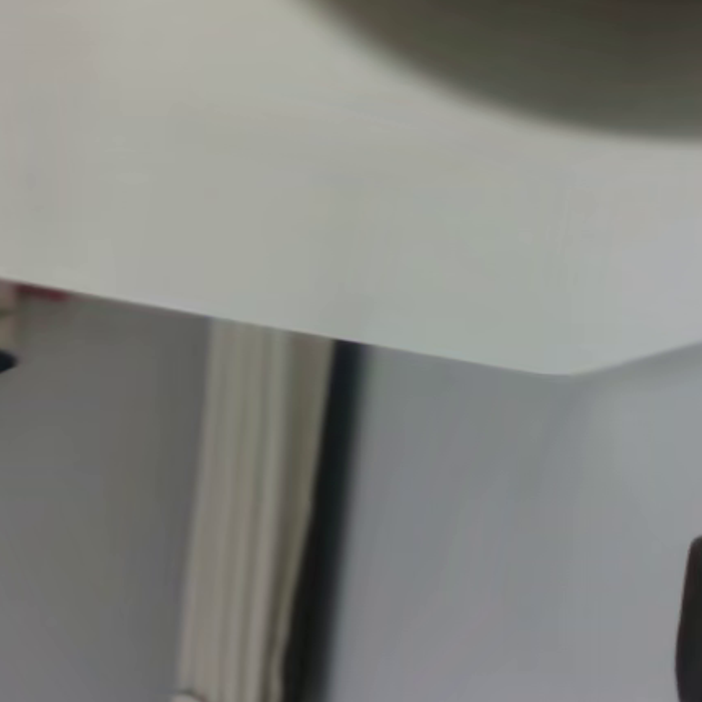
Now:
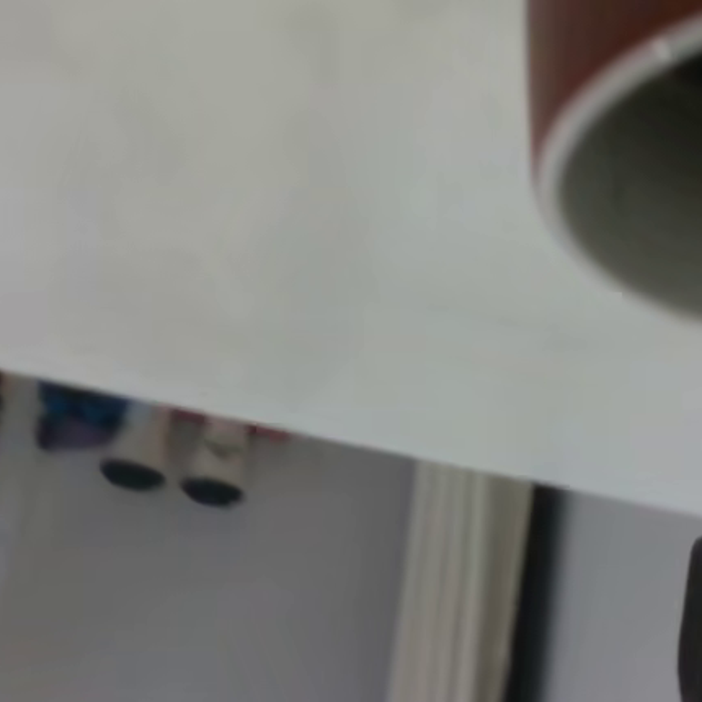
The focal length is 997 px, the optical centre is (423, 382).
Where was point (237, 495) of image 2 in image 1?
[9, 362]
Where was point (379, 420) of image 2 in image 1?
[146, 274]
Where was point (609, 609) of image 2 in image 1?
[405, 465]
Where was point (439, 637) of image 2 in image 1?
[237, 500]
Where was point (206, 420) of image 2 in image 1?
out of view
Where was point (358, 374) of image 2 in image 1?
[112, 221]
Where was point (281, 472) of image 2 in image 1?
[59, 336]
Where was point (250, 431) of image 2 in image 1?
[20, 291]
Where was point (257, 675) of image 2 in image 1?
[43, 548]
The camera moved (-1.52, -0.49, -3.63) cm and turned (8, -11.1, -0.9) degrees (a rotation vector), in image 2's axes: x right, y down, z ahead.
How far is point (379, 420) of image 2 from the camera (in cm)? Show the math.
Match in image 1: (146, 274)
Lens distortion: small
Without the rotation = (146, 274) rotated by (-8, 11.1, 0.9) degrees = (348, 413)
Shift in x = 348 - 379 = -31 px
Pixels from centre = 348 - 423 = -75 px
Depth = (focal length · move right - pixels from centre · move ahead) / shift = (997 · (-1.52) - (-75) · (-3.63)) / (-31) = (-1515.44 - 272.25) / (-31) = -1787.69 / (-31) = 57.7 cm
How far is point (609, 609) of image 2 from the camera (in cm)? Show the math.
Match in image 1: (405, 465)
Lens distortion: small
Without the rotation = (405, 465) rotated by (-8, 11.1, 0.9) degrees = (600, 612)
Shift in x = 600 - 609 = -9 px, too small to triangulate
Depth by eye ≈ 100.8 cm
